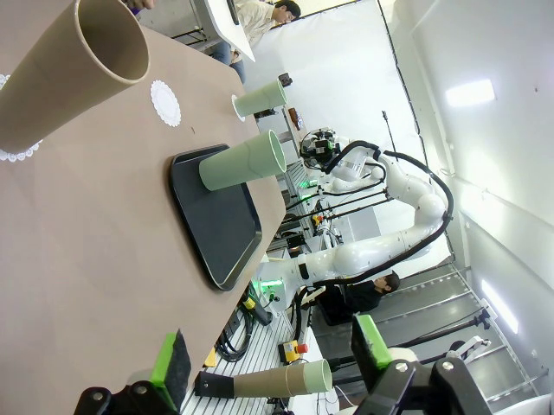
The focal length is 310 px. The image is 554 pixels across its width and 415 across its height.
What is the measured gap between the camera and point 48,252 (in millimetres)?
237

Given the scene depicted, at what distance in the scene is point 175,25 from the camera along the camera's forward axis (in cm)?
238.4

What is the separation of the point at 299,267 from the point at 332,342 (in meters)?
2.325

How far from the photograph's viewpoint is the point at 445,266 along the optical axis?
3.816m

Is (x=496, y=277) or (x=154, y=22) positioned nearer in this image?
(x=154, y=22)

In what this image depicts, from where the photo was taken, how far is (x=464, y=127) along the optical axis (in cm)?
294.4

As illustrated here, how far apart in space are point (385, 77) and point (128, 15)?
3.577m

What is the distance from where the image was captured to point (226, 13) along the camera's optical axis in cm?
133.6

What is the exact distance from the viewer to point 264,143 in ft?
1.782

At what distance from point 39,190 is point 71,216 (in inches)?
1.83

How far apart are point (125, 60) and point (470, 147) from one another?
3.648m

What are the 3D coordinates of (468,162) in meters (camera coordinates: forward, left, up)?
(3.082, -2.251, 0.583)

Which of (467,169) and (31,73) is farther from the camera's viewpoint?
(467,169)

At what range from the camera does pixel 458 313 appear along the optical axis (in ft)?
10.275

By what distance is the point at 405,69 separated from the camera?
3.361m

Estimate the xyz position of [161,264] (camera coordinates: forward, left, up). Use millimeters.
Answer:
(408, 151, -70)

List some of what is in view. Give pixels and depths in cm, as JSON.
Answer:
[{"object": "tan cup", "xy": [69, 73], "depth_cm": 15.9}]

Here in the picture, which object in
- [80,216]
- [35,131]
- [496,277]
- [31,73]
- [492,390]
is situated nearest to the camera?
[31,73]
